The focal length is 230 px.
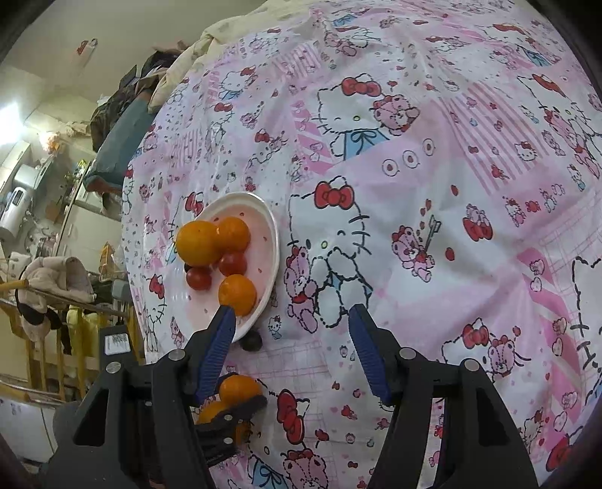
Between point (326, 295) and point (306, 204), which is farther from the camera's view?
point (306, 204)

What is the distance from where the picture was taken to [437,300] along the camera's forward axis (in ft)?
0.473

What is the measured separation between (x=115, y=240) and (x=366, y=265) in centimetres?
277.1

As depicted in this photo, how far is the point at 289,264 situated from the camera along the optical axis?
0.228 m

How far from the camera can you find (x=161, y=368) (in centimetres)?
6.5

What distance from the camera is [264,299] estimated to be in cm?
21.2

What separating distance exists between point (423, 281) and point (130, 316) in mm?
1682

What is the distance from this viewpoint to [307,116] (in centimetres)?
27.0

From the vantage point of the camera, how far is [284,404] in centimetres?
18.9

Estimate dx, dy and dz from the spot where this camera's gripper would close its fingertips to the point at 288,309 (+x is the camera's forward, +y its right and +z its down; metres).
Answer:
(0.087, -0.005, 0.019)

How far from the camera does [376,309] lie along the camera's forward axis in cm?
17.2

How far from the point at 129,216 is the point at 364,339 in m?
0.578

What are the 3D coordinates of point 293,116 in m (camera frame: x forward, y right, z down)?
(0.288, 0.002, -0.189)

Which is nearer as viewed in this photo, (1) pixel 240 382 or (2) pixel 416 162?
(2) pixel 416 162

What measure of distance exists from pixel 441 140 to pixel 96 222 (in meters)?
2.934

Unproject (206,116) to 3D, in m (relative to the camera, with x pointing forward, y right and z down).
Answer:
(0.412, -0.182, -0.286)

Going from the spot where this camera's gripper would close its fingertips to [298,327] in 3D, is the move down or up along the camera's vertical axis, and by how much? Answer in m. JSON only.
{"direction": "down", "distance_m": 0.035}

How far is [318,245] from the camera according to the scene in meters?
0.208

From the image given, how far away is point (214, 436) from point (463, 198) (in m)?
0.280

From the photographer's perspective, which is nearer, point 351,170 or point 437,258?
point 437,258

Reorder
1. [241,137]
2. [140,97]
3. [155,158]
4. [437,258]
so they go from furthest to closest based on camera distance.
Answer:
[140,97] → [155,158] → [241,137] → [437,258]

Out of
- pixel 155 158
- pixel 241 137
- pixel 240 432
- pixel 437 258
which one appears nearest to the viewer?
pixel 437 258

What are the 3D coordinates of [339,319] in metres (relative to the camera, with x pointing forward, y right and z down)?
(0.186, 0.040, 0.057)

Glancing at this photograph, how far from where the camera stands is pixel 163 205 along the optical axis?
0.424 metres

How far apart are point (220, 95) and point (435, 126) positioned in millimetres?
442

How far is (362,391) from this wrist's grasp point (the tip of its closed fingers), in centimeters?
9.0

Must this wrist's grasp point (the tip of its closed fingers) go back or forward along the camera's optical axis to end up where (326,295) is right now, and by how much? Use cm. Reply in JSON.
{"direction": "forward", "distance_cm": 6.7}
